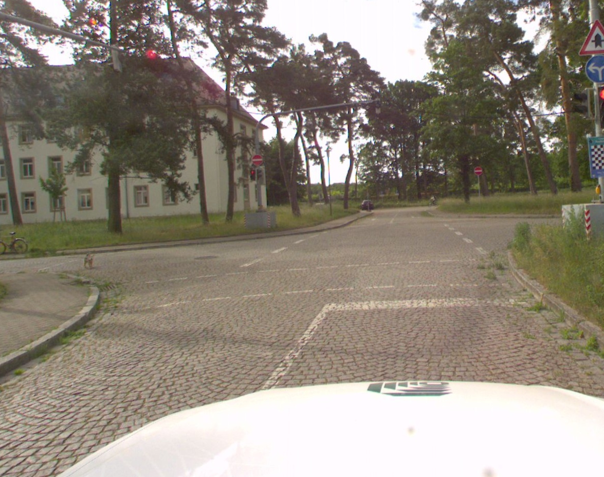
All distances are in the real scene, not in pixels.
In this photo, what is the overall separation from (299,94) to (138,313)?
26669 mm

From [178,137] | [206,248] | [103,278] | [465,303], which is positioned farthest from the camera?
[178,137]

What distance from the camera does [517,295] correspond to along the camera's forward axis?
7098mm

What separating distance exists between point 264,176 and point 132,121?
23.1 feet

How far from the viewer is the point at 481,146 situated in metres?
35.4

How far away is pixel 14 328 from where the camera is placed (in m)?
8.08

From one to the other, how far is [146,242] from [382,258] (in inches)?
609

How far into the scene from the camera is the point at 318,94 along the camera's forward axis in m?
31.5

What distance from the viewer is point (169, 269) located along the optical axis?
1467cm

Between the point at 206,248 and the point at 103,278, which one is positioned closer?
the point at 103,278

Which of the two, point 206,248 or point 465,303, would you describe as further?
point 206,248

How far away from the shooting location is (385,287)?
8.29 meters

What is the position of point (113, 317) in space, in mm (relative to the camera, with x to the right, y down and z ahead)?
(-2890, 1215, 8938)

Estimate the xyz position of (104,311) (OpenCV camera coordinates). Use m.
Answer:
(-3.26, 1.19, 9.63)

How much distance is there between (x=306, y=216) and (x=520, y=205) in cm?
1446

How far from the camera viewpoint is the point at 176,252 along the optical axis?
19.5 meters

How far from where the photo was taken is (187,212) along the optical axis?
5435cm

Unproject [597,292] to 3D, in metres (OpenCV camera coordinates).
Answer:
(3.46, 0.65, 5.36)

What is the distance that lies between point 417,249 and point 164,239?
15.0m

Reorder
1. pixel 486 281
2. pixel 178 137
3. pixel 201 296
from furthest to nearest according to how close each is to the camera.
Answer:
pixel 178 137
pixel 201 296
pixel 486 281

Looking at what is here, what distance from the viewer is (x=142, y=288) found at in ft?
38.9

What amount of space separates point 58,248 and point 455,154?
27.4 meters

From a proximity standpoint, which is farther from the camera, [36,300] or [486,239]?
[486,239]
